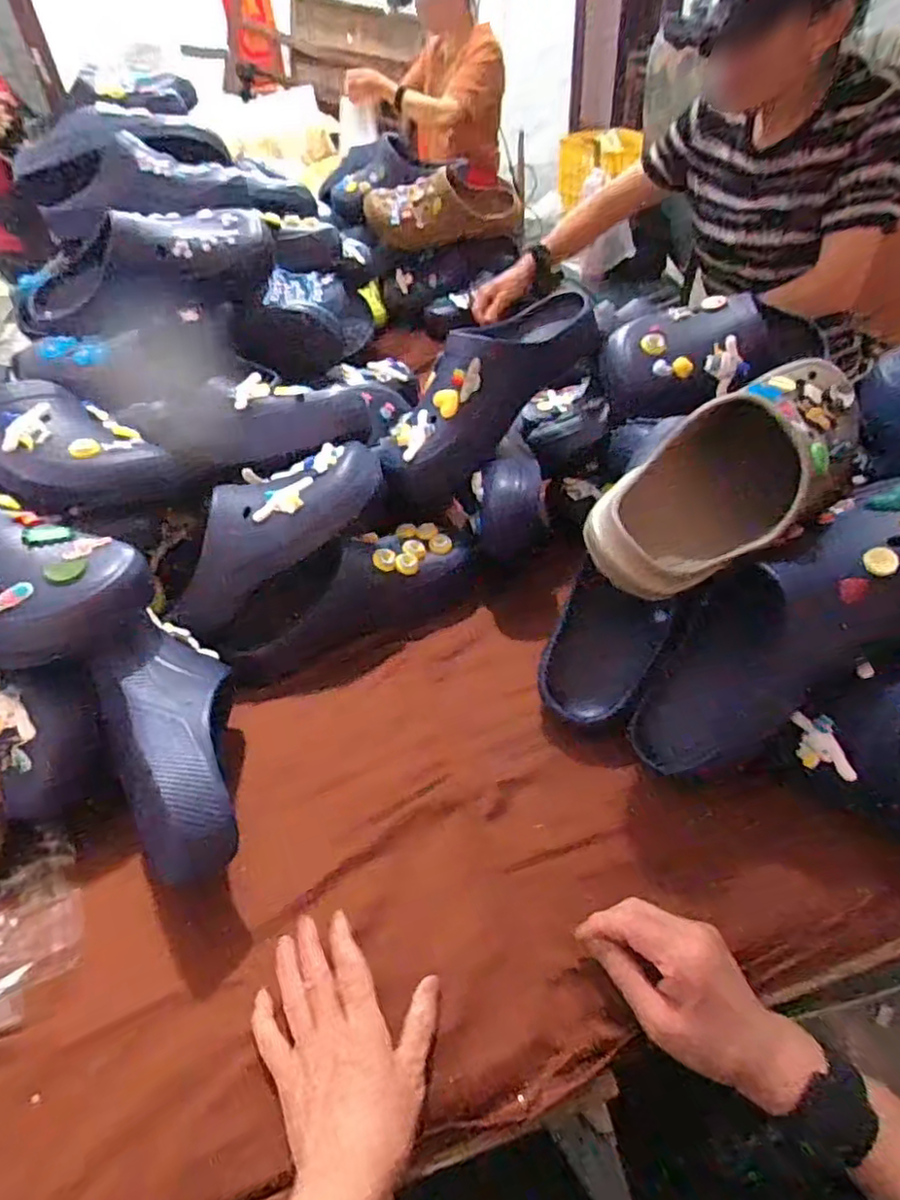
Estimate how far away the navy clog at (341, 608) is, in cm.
63.9
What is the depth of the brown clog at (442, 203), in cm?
120.5
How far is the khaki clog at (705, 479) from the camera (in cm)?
47.8
